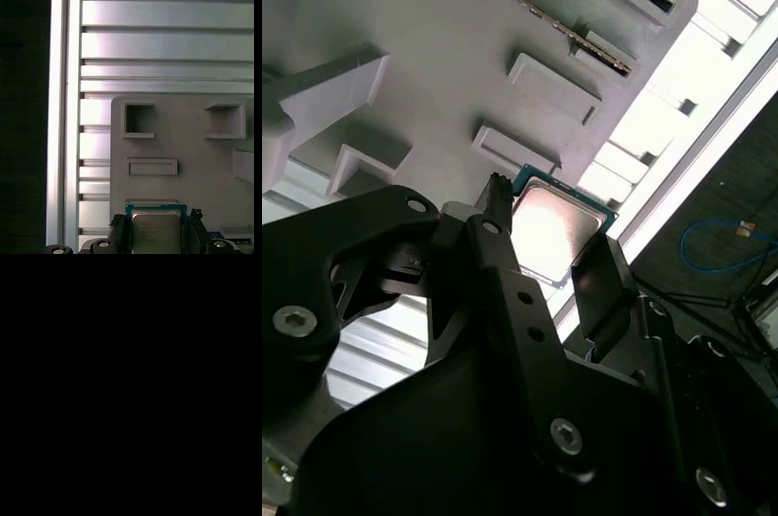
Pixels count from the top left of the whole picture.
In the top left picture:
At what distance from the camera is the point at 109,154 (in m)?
0.31

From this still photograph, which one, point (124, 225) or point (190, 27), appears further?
point (190, 27)

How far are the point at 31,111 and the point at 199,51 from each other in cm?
102.0

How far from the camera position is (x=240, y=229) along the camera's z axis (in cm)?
28.4

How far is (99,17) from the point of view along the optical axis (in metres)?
0.31

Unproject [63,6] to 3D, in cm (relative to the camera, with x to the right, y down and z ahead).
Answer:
(-7.7, -14.5, 31.2)

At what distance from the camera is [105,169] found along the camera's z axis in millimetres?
306

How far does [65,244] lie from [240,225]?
20.6cm

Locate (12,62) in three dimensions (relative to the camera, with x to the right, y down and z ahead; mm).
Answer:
(-524, -297, 1194)

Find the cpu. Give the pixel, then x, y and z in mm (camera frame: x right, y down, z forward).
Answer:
(156, 238), at (17, 65, 150)

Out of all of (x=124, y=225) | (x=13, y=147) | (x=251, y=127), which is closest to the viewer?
(x=124, y=225)

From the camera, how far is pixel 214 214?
11.53 inches

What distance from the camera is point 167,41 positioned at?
0.31m

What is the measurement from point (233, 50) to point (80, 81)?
0.619 feet

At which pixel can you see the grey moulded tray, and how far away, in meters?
(193,140), 0.295 meters

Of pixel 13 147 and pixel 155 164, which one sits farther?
pixel 13 147

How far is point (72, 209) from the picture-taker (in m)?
0.31

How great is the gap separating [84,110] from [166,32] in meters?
0.14

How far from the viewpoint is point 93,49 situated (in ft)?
1.02
